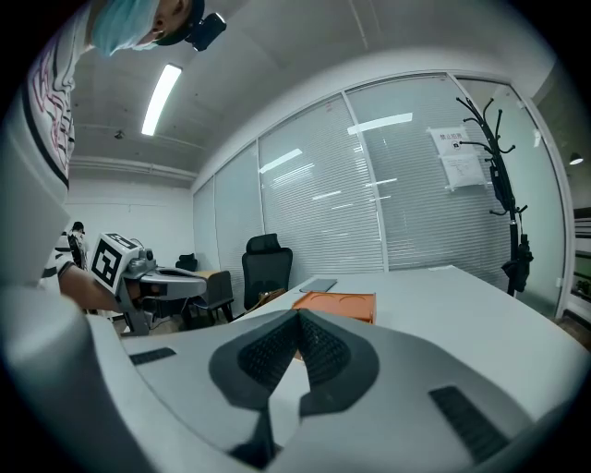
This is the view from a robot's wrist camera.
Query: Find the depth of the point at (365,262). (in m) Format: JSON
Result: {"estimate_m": 0.97}
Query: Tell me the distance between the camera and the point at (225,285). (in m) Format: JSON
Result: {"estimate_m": 1.55}
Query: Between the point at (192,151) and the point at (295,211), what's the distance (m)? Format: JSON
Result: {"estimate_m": 3.23}
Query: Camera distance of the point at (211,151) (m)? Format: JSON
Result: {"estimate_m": 2.19}
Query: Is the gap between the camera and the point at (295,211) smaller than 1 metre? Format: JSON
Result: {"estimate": false}
